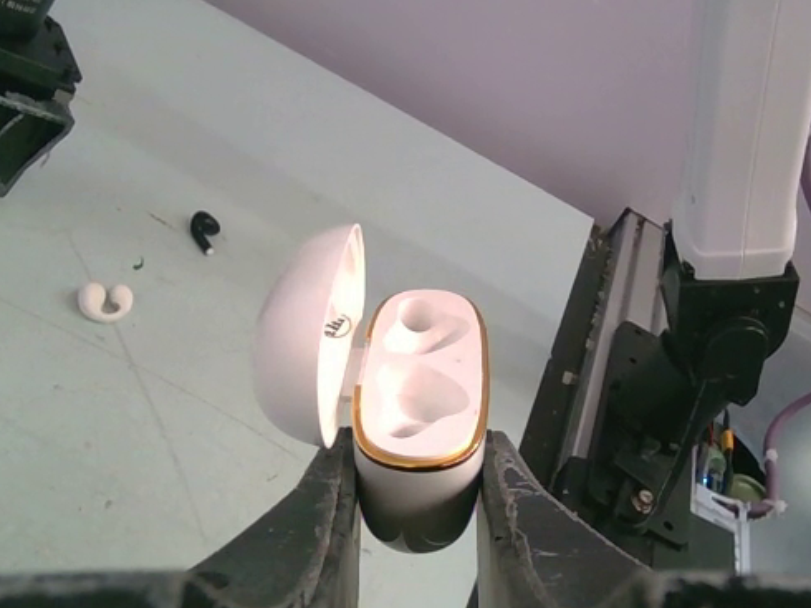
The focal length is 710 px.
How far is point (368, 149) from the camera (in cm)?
61.7
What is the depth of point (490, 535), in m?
0.11
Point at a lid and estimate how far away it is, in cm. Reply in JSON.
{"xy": [310, 315], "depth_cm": 11.4}
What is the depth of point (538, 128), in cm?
71.8
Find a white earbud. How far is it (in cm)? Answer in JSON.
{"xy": [101, 312], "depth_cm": 37.5}
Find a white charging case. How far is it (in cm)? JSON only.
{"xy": [417, 357], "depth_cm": 12.7}
